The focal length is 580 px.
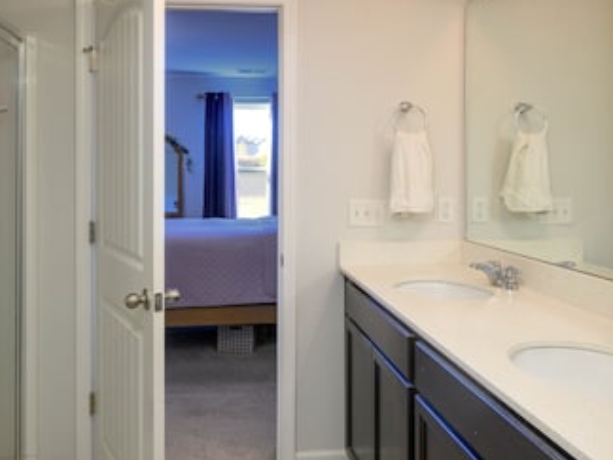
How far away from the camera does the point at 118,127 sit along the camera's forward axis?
6.37 feet

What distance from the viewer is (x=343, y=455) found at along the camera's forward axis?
2558 millimetres

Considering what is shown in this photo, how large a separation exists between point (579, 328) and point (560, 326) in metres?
0.04

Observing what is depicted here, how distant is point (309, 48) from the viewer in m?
2.42

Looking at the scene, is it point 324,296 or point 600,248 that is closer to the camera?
point 600,248

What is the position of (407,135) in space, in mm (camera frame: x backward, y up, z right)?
(-2438, 393, 412)

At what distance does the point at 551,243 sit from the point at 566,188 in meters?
0.19

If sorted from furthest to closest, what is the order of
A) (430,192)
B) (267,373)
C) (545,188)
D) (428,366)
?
(267,373)
(430,192)
(545,188)
(428,366)

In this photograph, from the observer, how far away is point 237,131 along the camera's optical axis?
7.00 m

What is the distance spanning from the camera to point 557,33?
1907 millimetres

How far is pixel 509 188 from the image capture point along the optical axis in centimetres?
221

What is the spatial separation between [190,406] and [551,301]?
2.02 m

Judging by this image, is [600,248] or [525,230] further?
[525,230]

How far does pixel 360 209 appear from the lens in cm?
250

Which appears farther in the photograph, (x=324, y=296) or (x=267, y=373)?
(x=267, y=373)

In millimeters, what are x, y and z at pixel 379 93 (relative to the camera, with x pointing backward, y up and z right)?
(-2485, 580, 303)

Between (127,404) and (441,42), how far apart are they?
190 centimetres

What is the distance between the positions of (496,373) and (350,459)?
1429 mm

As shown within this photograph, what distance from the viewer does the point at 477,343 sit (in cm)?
136

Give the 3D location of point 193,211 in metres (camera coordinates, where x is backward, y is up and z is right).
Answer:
(-6.98, 0.23, -1.38)

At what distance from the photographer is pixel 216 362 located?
154 inches

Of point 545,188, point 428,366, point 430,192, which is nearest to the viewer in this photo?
point 428,366

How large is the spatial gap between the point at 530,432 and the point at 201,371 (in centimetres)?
296
